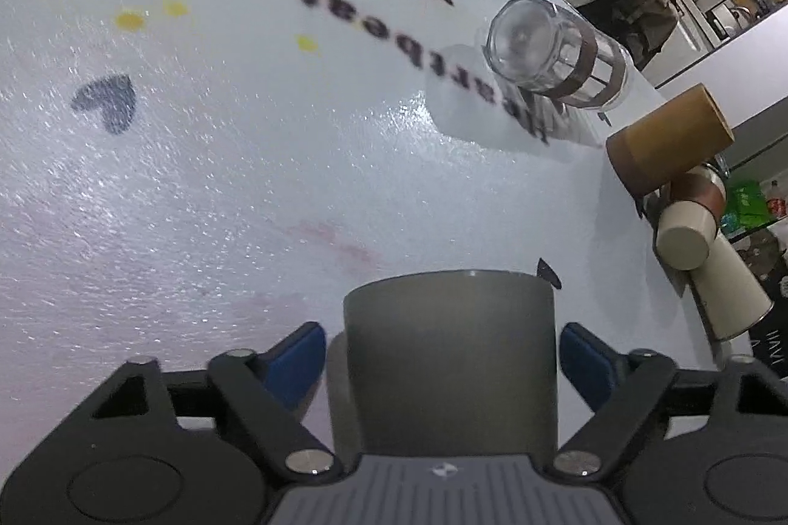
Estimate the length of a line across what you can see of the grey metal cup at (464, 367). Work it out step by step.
Actual size ≈ 5.9 cm
Edges: (349, 369), (556, 366)
Size in pixels = sqrt((556 - 349)^2 + (369 - 366)^2) = 207 px
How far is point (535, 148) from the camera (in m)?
0.327
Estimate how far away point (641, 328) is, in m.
0.328
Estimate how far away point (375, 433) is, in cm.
11.5
